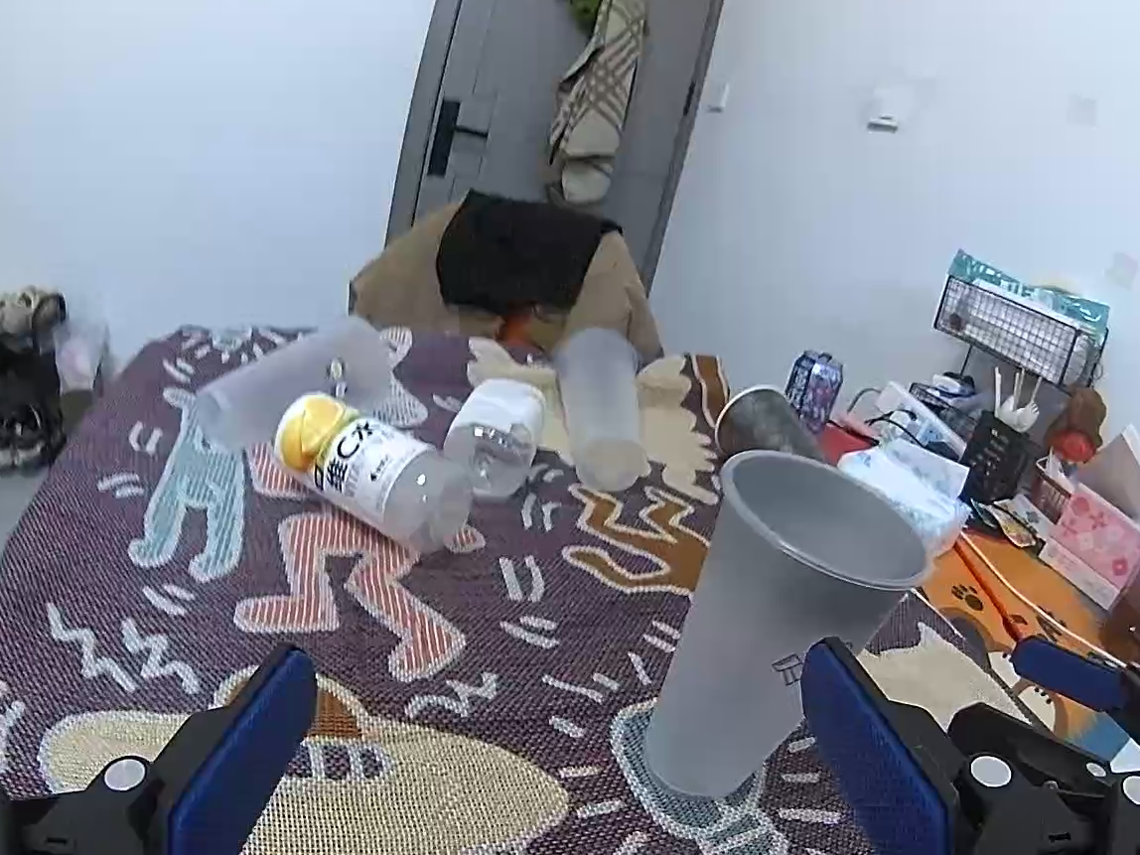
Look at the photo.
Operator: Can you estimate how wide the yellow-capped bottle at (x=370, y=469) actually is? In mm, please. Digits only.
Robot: 59
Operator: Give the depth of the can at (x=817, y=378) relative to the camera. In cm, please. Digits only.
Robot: 68.0
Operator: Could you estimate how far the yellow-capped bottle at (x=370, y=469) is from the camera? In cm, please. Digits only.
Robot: 35.4
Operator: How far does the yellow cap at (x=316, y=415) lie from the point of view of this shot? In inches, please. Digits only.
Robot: 14.9
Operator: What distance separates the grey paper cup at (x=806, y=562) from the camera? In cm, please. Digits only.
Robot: 17.5
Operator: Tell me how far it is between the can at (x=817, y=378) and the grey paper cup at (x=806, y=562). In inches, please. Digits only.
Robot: 22.7
